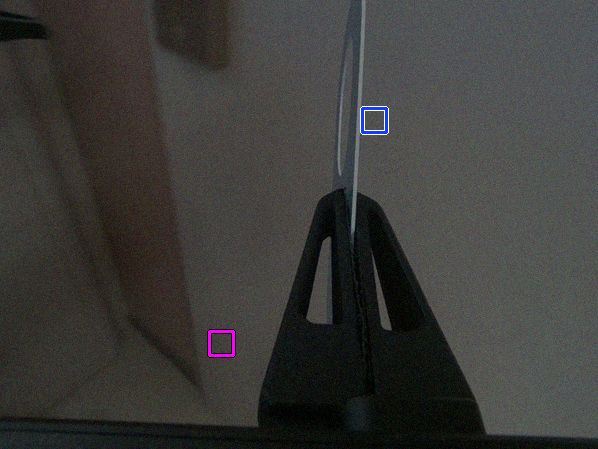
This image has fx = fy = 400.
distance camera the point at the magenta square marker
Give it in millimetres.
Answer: Around 672 millimetres
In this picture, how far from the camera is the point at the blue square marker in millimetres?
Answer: Around 282 millimetres
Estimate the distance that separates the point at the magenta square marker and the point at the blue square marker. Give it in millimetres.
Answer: Around 510 millimetres
